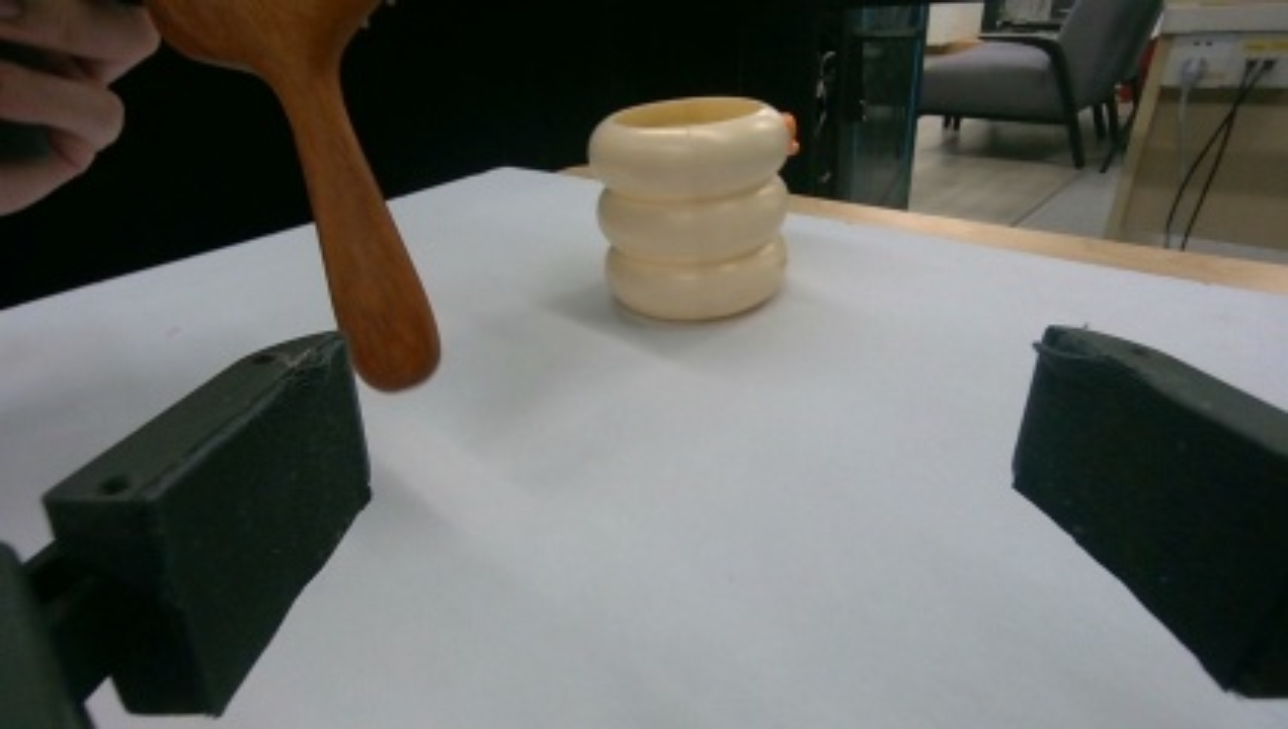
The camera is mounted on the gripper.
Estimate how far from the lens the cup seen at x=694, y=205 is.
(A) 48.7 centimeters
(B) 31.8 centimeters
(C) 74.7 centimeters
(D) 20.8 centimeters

(B) 31.8 centimeters

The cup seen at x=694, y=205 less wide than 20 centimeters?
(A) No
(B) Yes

(B) Yes

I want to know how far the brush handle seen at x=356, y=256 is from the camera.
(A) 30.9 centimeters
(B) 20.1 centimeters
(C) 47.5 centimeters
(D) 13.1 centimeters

(B) 20.1 centimeters

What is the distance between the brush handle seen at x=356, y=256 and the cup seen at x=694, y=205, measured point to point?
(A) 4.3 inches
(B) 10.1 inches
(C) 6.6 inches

(C) 6.6 inches

